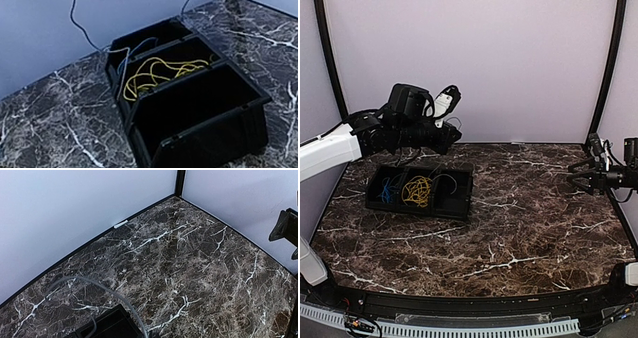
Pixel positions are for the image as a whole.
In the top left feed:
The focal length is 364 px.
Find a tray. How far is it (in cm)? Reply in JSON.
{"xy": [192, 103], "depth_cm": 52.1}
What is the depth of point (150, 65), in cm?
59.6
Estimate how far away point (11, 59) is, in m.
0.836
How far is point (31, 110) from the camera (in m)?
0.727
